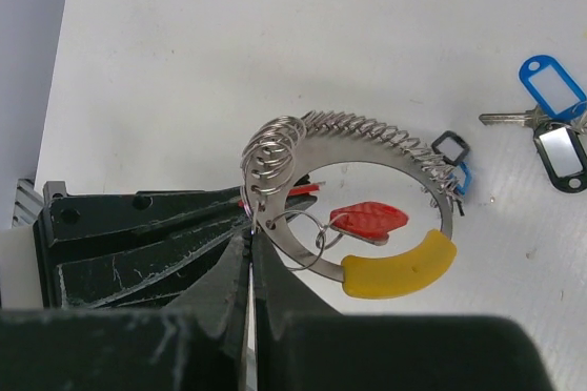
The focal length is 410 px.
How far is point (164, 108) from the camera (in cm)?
49.9
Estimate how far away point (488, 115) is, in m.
0.285
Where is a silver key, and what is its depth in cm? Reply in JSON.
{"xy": [531, 118], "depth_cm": 26.9}
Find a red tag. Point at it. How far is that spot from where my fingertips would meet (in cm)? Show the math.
Where the fingertips would meet: pixel (252, 240), depth ≈ 14.9 cm
Red tag: pixel (370, 220), depth ≈ 18.9 cm
Forward = object depth - fingertip depth = 18.9 - 14.9 = 4.0 cm
Right of the fingertips ≈ 5.4 cm
Down from the fingertips ≈ -0.5 cm
Distance = √(forward² + right² + down²) = √(4.0² + 5.4² + (-0.5)²) = 6.7 cm
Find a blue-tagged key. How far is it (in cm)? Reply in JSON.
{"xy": [557, 94], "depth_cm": 26.0}
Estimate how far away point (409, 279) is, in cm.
17.9
